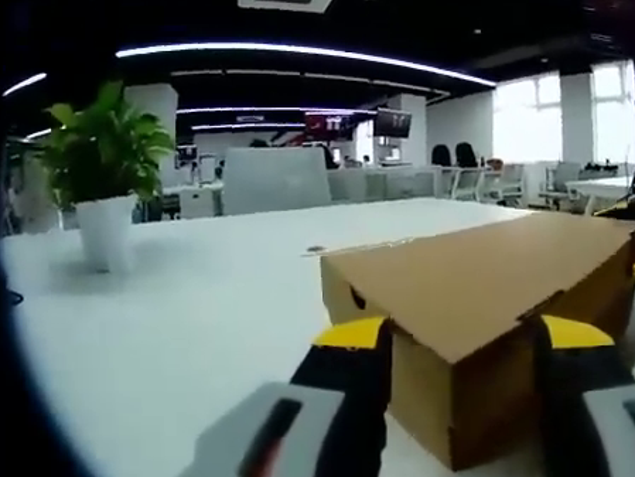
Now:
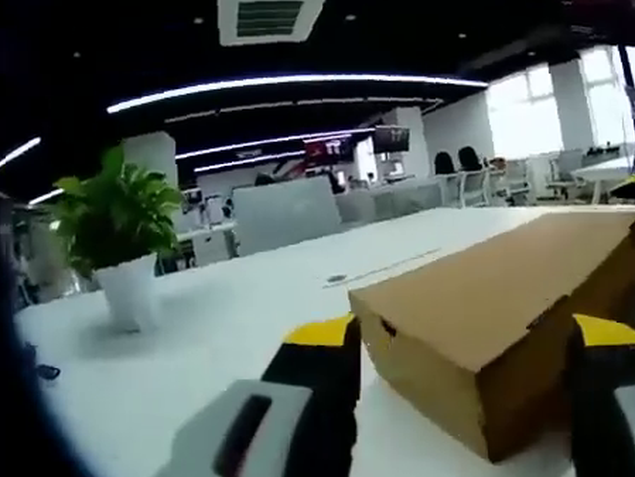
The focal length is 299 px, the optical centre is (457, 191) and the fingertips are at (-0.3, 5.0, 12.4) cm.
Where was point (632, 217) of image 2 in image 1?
[634, 225]
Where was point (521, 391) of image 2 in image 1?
[499, 392]
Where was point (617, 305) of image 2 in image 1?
[607, 317]
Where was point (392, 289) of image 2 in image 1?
[368, 261]
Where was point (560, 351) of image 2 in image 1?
[530, 353]
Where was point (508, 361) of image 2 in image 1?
[489, 355]
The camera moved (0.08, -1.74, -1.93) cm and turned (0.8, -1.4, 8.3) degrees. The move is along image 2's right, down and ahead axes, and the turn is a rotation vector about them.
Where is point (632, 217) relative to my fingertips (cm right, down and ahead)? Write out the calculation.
In image 1: (634, 225)
Lens distortion: too large to triangulate
Depth by eye ≈ 29.0 cm
Right of the camera ≈ 19.4 cm
Down from the camera ≈ 2.9 cm
From the fingertips = (right, down, depth) − fingertips = (19.4, 2.9, 29.0) − (-0.3, 5.0, 12.4) = (19.7, -2.1, 16.6) cm
Between the fingers? no
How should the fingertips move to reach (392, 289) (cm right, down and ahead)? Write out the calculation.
In image 1: (368, 261)
Lens distortion: too large to triangulate
Depth by eye ≈ 22.3 cm
Right of the camera ≈ -5.2 cm
Down from the camera ≈ 7.8 cm
From the fingertips = (right, down, depth) − fingertips = (-5.2, 7.8, 22.3) − (-0.3, 5.0, 12.4) = (-4.9, 2.8, 9.9) cm
Between the fingers? no
